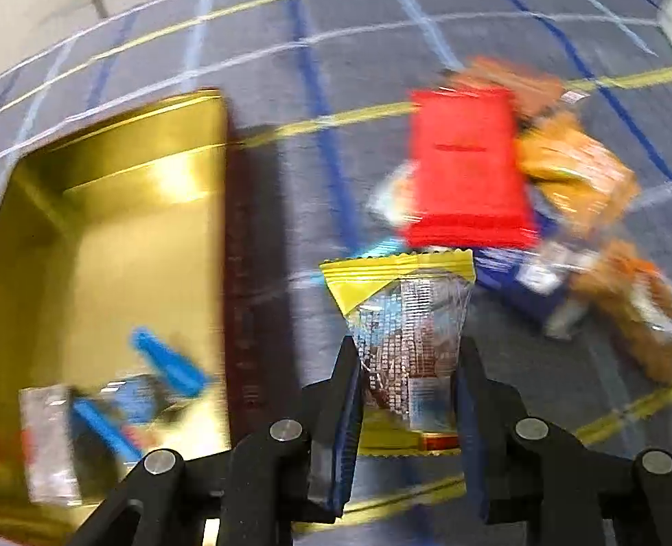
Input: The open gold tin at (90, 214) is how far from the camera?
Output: ~0.258 metres
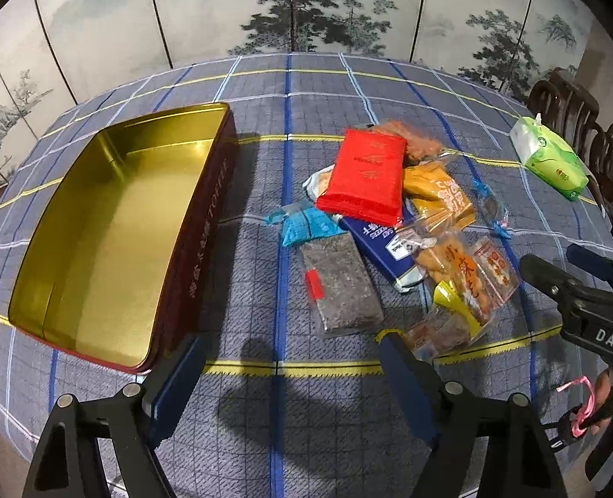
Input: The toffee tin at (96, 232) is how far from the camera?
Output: ~0.195 metres
